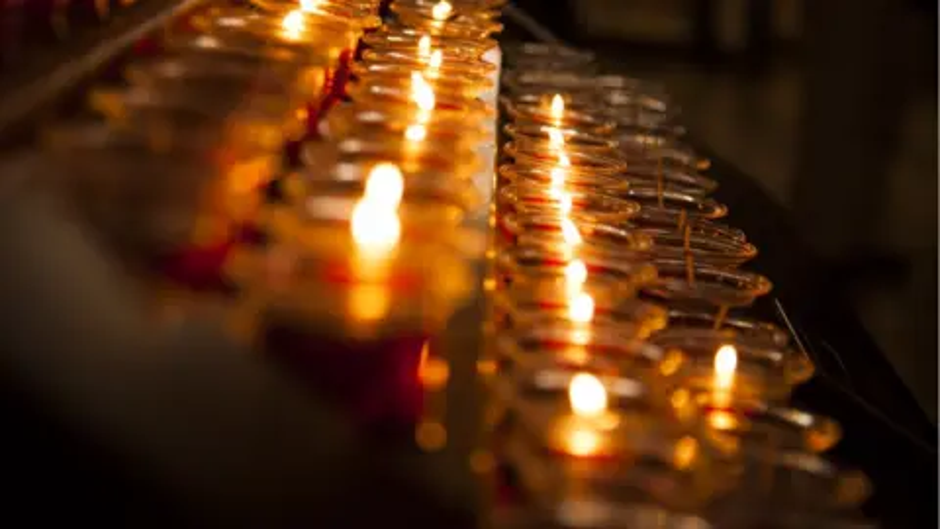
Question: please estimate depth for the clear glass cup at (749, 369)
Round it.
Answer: 0.95 m

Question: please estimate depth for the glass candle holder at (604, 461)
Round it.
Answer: 0.78 m

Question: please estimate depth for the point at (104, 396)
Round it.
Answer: 0.74 m

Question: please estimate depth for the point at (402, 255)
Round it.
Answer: 0.87 m

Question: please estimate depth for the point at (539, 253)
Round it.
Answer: 0.96 m

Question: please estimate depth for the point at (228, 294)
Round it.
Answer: 0.81 m

